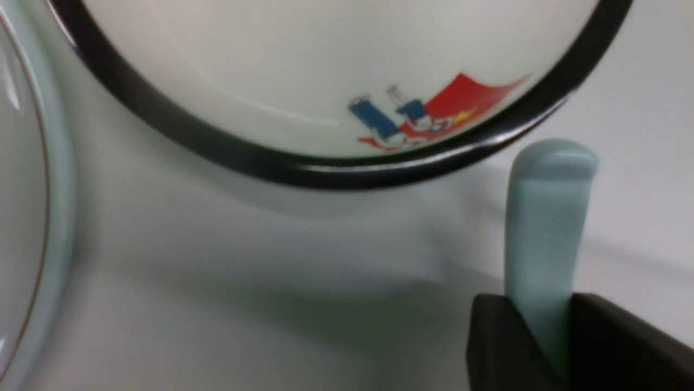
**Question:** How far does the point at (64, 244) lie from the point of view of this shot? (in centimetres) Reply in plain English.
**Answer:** Estimated at 12.9 centimeters.

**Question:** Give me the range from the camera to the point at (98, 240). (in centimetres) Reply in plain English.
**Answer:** Estimated at 13.8 centimeters.

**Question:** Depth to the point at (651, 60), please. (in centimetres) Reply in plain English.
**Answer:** The camera is 14.3 centimeters from the point at (651, 60).

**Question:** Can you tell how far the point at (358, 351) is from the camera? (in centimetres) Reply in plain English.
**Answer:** Close to 14.0 centimeters.

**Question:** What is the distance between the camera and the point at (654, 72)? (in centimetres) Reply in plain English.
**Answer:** Somewhere near 14.3 centimeters.

